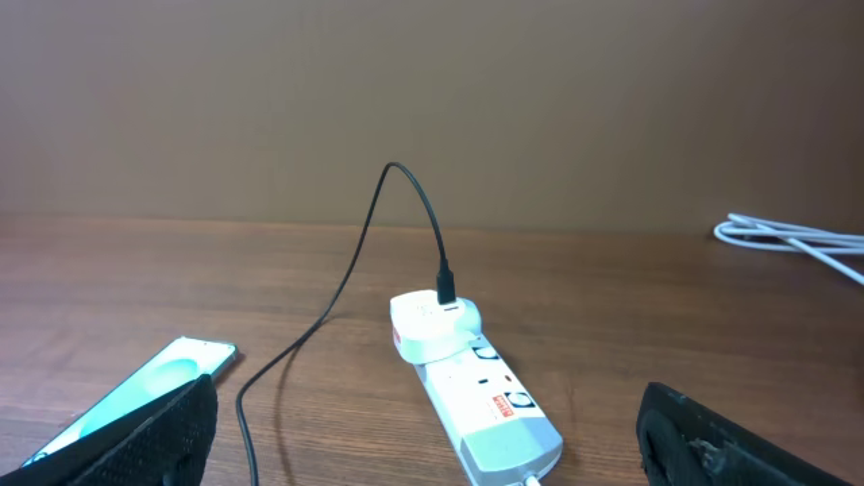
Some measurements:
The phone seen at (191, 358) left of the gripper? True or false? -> true
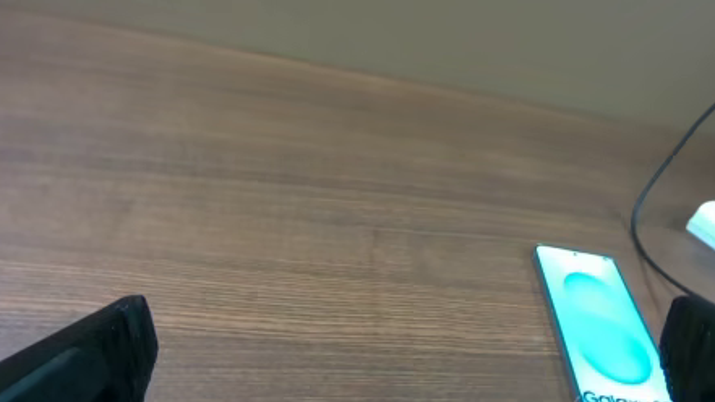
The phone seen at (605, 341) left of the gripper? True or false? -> false
